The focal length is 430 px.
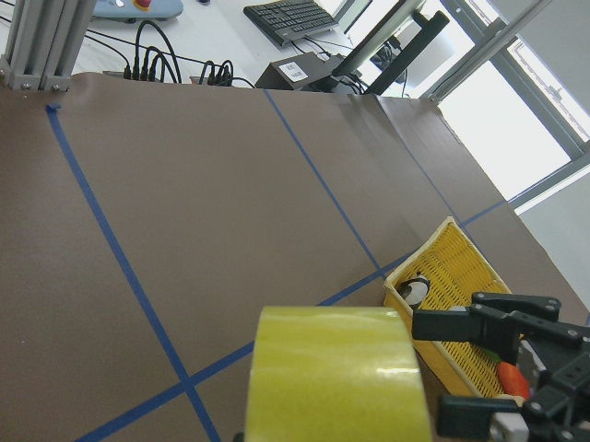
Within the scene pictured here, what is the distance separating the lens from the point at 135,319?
419mm

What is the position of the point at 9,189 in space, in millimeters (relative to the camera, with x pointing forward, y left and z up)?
(412, 276, 33)

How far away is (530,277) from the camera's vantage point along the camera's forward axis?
1.095m

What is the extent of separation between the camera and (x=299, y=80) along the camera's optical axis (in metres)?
0.990

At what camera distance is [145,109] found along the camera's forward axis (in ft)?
1.910

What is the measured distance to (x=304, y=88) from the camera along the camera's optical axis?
1004 mm

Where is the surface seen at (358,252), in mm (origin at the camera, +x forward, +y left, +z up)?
(702, -104, -49)

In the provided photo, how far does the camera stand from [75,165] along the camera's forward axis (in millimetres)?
470

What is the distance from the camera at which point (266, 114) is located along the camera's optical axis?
2.491 feet

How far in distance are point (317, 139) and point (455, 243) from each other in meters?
0.329

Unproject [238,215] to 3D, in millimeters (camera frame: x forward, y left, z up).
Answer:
(582, 77, 9)

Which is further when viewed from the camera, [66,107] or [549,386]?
[66,107]

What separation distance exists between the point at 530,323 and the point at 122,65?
2.384ft

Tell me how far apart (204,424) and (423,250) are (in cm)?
44.2

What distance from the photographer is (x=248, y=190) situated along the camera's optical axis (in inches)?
24.49

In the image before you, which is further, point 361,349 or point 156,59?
point 156,59

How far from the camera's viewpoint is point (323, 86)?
1.068 m

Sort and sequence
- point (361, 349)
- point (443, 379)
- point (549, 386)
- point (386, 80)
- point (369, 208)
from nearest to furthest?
point (361, 349) < point (549, 386) < point (443, 379) < point (369, 208) < point (386, 80)

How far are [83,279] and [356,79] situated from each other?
91.0cm

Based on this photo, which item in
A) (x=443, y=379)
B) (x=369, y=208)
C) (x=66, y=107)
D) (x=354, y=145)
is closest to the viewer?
(x=66, y=107)

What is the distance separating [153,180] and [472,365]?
1.903ft

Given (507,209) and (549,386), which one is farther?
(507,209)

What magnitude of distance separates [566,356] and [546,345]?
0.013 metres
